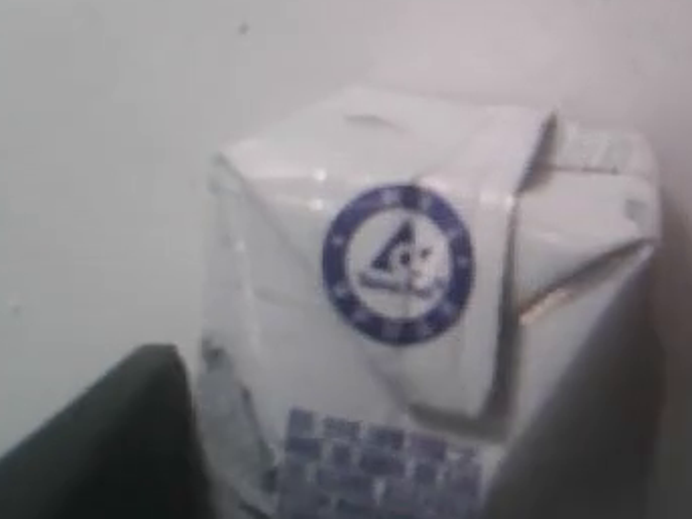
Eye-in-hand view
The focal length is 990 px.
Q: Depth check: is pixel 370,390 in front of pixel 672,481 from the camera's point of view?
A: Yes
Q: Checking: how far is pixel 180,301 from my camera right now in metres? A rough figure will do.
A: 0.15 m
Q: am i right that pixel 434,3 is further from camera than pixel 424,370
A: Yes
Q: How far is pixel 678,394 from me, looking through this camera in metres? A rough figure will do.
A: 0.13 m
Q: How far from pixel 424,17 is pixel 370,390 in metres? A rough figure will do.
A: 0.06 m
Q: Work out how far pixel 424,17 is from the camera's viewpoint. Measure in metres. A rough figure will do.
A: 0.13 m
